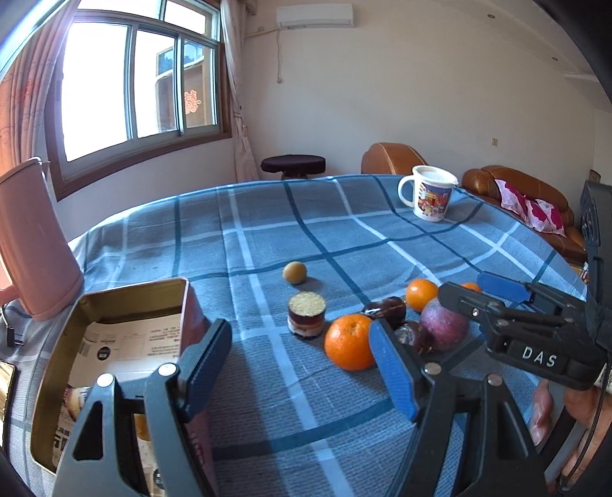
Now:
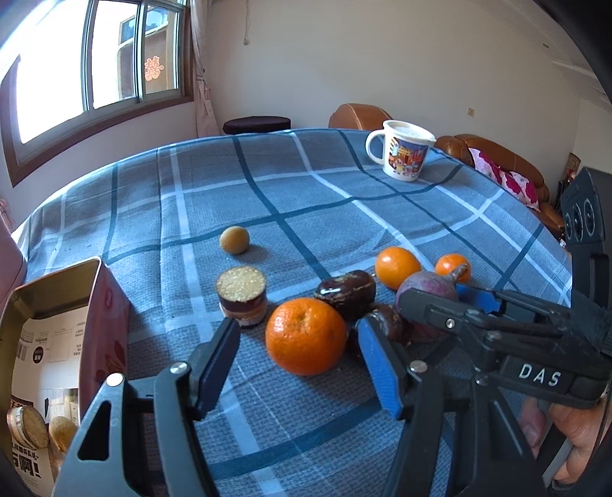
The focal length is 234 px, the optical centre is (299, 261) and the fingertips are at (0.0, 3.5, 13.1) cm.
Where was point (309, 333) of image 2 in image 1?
[358, 339]
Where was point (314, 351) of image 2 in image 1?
[361, 353]
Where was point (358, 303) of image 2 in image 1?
[393, 320]
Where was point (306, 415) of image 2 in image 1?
[354, 401]
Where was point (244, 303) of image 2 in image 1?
[311, 317]
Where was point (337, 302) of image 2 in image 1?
[378, 318]
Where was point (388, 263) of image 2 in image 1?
[415, 291]
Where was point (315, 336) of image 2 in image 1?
[362, 341]
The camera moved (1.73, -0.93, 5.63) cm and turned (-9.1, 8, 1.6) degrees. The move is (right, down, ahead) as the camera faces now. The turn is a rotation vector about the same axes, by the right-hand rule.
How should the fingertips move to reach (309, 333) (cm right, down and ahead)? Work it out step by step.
Same point in image 1: (358, 339)
Lens distortion: too large to triangulate
Estimated depth: about 11.9 cm
Right of the camera = (x - centre x) * depth / focal length = (309 - 299) * 11.9 / 234 = 0.5 cm
Down from the camera = (y - centre y) * depth / focal length = (333 - 261) * 11.9 / 234 = 3.7 cm
Offset = (right, down, depth) - fingertips = (0.5, 3.7, 11.9) - (0.0, 3.5, 13.1) = (0.5, 0.2, -1.2) cm
Is that point where the fingertips would close? yes
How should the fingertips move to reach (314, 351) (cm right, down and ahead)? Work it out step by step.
Same point in image 1: (361, 353)
Lens distortion: too large to triangulate
Estimated depth: about 11.6 cm
Right of the camera: about 0.8 cm
Down from the camera: about 4.7 cm
Offset = (right, down, depth) - fingertips = (0.8, 4.7, 11.6) - (0.0, 3.5, 13.1) = (0.8, 1.2, -1.5) cm
Is that point where the fingertips would close? yes
